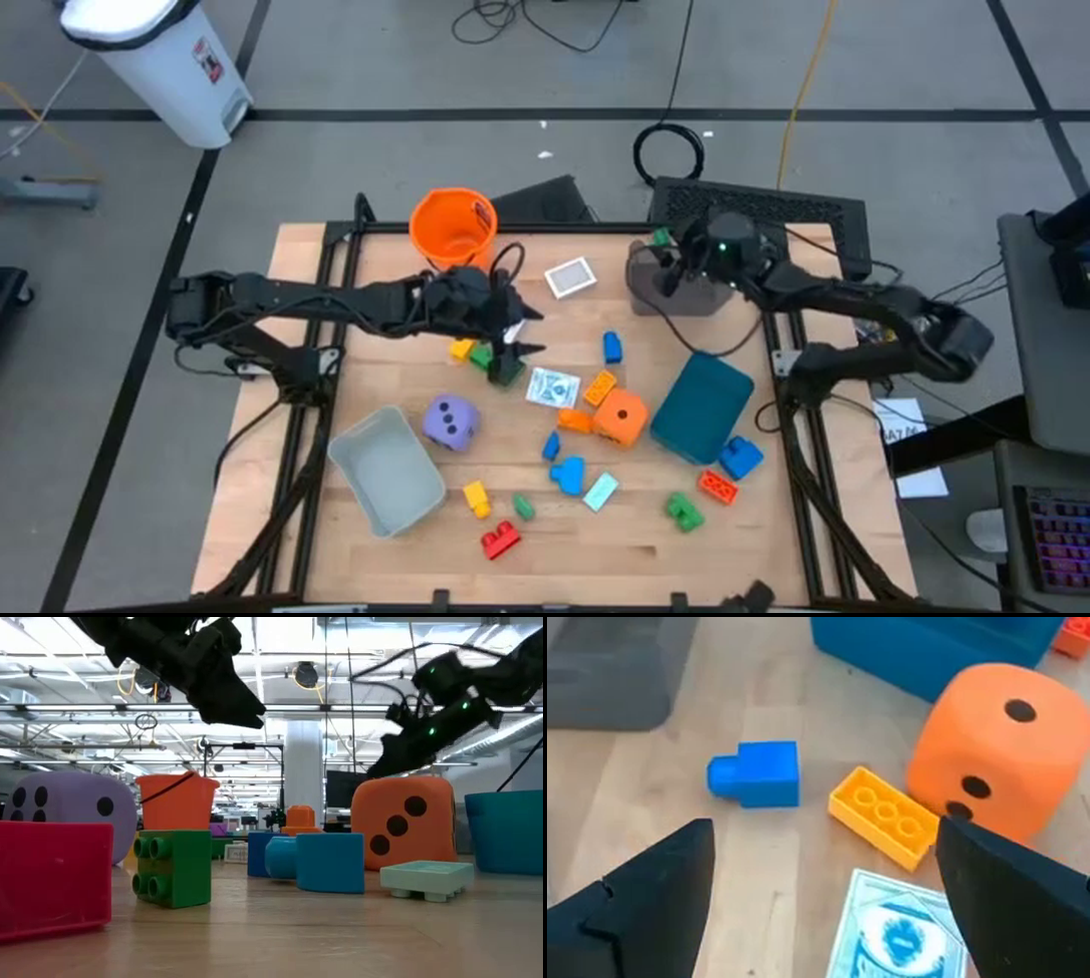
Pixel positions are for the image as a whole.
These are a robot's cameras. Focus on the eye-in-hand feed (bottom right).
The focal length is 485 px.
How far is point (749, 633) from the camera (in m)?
0.436
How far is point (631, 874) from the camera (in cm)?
7.7
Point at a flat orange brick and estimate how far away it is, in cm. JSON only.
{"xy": [884, 817], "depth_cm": 29.8}
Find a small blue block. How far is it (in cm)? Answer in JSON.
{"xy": [758, 774], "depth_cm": 30.2}
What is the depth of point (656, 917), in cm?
7.1
